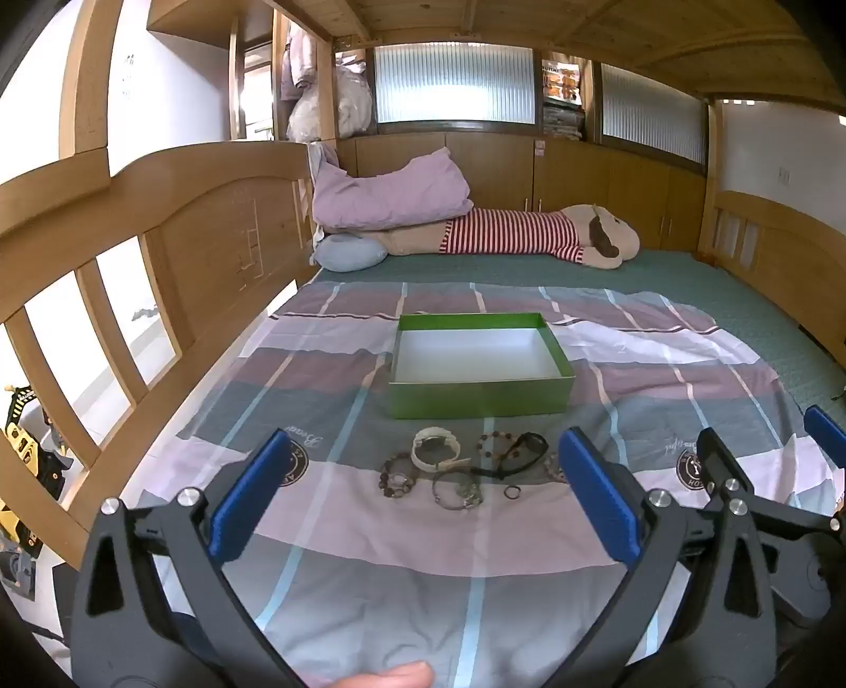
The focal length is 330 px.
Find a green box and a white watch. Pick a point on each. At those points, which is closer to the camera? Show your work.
Green box: pixel (462, 364), depth ≈ 58.5 cm
White watch: pixel (427, 433), depth ≈ 41.4 cm
Comparison: 41.4 < 58.5
Closer: white watch
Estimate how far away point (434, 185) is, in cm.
100.6
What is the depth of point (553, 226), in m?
1.117
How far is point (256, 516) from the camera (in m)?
0.079
